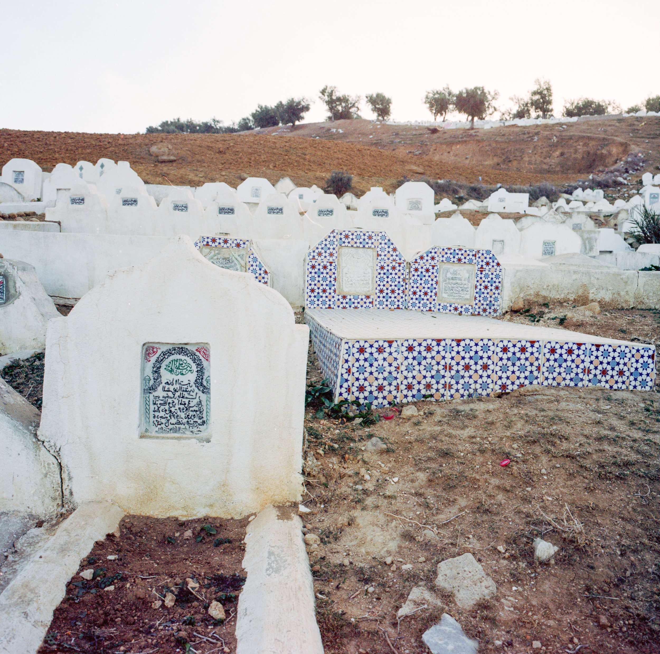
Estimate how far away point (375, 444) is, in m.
3.604
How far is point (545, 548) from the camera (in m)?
2.355
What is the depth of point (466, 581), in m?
2.230
